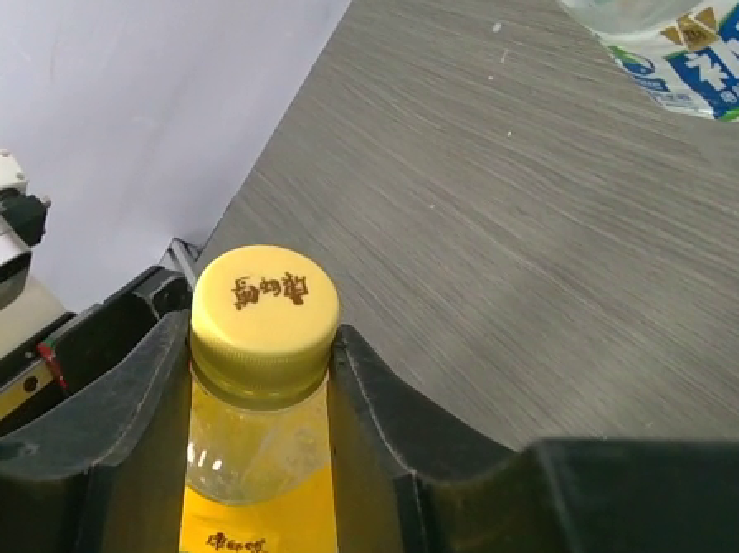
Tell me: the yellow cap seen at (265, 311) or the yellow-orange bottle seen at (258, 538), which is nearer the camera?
The yellow cap.
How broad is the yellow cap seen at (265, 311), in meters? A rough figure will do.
Approximately 0.03 meters.
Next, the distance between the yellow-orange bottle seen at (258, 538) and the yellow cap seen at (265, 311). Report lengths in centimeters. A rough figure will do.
Approximately 6 centimeters.
